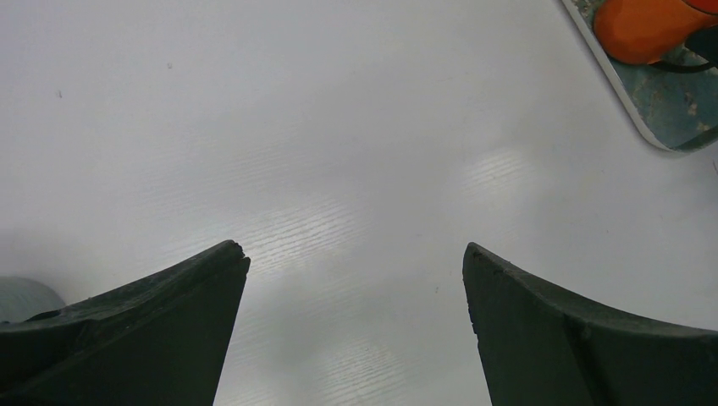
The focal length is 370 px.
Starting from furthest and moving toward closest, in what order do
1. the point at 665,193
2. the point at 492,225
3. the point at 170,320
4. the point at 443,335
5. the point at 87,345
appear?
the point at 665,193 > the point at 492,225 > the point at 443,335 > the point at 170,320 > the point at 87,345

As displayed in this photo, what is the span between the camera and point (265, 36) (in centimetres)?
34.5

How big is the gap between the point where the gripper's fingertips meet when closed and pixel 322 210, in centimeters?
17.8

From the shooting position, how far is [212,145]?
0.32 meters

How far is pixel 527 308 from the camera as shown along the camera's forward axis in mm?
88

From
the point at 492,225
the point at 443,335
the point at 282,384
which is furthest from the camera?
the point at 492,225

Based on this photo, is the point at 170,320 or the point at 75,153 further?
the point at 75,153

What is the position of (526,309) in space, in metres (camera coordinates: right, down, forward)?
(0.040, 0.025, 0.089)

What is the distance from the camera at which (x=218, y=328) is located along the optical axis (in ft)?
0.40

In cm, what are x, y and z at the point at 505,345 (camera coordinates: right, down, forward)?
(4.0, 3.9, 10.2)

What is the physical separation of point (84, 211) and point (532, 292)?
33.8 centimetres

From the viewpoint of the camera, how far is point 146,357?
0.272ft

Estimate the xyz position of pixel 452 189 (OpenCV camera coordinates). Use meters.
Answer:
(0.083, -0.016, 0.346)

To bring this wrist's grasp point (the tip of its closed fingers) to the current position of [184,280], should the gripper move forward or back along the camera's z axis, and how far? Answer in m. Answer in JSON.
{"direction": "back", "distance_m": 0.049}

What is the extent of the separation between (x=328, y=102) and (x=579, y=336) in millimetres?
310

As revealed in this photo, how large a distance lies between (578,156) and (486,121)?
0.10 meters

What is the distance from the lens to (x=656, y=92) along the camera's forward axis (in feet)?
1.30

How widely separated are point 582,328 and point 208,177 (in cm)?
30.6

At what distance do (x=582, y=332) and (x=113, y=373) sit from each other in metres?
0.09

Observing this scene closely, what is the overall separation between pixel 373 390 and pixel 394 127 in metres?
0.23

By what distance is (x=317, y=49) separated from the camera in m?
0.35

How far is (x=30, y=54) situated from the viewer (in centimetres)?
31.0

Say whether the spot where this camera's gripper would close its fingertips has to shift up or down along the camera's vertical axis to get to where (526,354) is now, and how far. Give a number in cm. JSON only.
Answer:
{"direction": "down", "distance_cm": 2.0}

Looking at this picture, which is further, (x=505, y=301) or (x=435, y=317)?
(x=435, y=317)

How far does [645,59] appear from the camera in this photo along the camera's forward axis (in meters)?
0.38

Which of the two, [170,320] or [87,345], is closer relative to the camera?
[87,345]

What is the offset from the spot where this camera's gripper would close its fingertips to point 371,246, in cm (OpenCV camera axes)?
(1.1, 1.8, 17.5)
